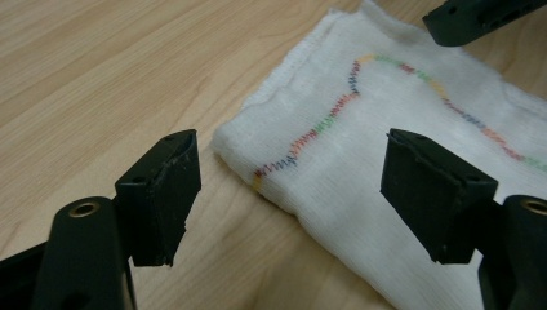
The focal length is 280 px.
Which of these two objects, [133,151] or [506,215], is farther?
[133,151]

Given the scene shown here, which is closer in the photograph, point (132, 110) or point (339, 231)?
point (339, 231)

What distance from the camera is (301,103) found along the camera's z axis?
148 mm

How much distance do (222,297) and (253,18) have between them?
16.6 cm

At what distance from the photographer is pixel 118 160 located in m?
0.139

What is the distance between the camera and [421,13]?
191 mm

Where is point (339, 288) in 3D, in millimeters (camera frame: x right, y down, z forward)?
(27, 55, 116)

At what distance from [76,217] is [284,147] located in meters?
0.086

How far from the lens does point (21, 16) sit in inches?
7.21

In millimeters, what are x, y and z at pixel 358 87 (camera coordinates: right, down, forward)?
(48, -38, 158)

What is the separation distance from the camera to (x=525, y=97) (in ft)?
0.518

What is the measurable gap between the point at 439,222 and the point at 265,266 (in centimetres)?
7.1

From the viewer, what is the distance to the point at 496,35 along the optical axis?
7.20 inches

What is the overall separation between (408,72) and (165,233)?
0.520ft

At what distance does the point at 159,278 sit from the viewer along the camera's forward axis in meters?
0.116

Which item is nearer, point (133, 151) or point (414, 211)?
point (414, 211)

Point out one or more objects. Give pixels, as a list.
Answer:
- towel (387, 129)

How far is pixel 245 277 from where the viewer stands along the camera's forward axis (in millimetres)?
117
